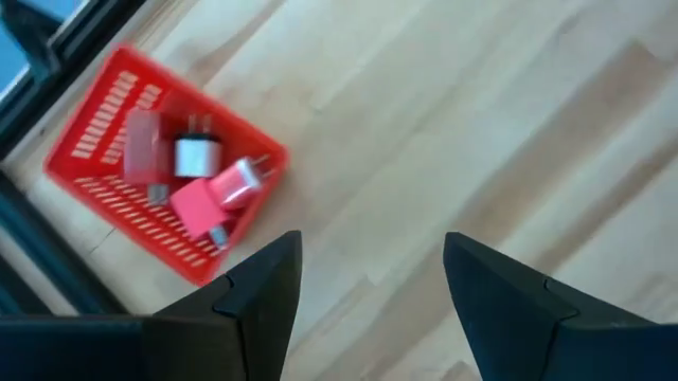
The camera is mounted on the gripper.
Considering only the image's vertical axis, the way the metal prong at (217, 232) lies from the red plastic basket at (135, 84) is down.
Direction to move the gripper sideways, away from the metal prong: right.
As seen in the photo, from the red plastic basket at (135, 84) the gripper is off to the right.
